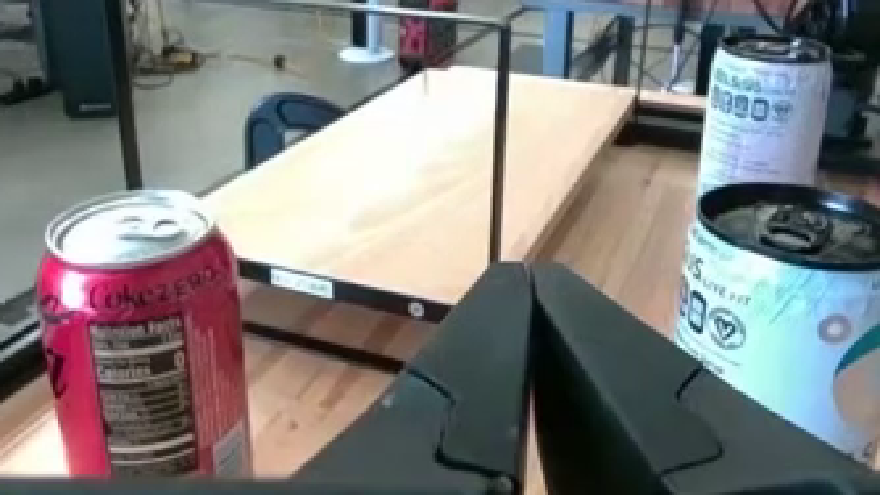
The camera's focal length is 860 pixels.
1. What does the arm have to do, in the gripper's frame, to bring its fingertips to the red can near (x=140, y=319)? [centimetres] A rough figure will do. Number only. Count right and up and forward as positive.
-11, -8, 13
2. How much more must the gripper move forward for its fingers to be level with the pale can near (x=797, y=267)? [centimetres] A rough figure will do. Number only.
9
3. Quick one: is the pale can near (x=797, y=267) leftward of the tool tip? Reply YES or NO.
NO.
